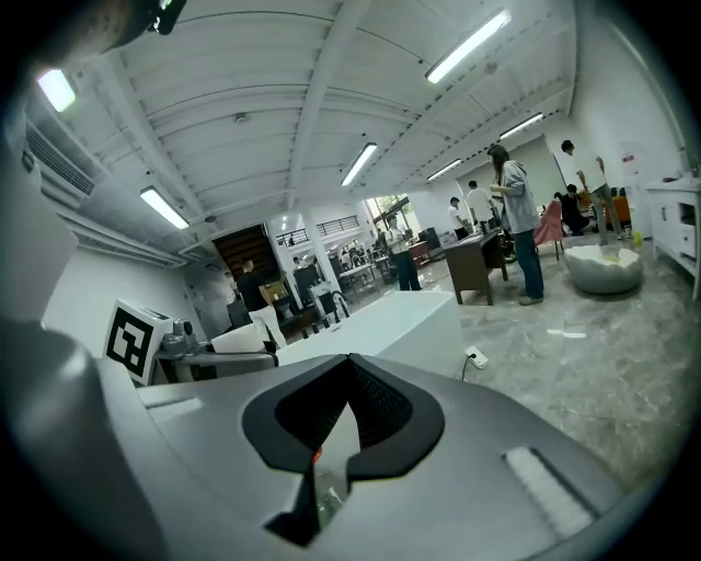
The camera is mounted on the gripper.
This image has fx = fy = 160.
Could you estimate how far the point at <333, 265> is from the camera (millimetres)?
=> Around 4242 millimetres.
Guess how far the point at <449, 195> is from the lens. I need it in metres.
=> Close to 4.551 metres.
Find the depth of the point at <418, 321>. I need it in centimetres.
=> 87.7 centimetres.
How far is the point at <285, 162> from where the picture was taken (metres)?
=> Close to 2.263 metres.
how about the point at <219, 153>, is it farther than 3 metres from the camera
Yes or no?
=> no
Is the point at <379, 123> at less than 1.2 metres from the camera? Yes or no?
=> no
